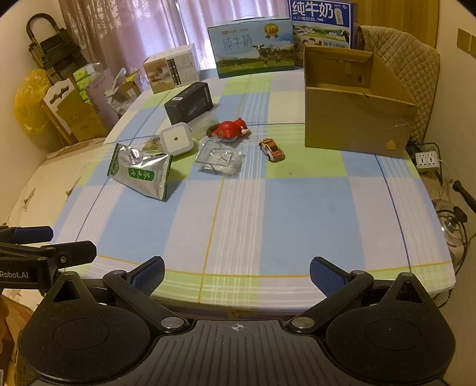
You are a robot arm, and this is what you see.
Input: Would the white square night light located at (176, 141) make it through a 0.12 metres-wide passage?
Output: yes
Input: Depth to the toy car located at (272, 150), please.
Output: 0.399 metres
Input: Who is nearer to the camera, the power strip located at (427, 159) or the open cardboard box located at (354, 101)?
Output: the open cardboard box
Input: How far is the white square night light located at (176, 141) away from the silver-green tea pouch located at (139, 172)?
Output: 0.107 metres
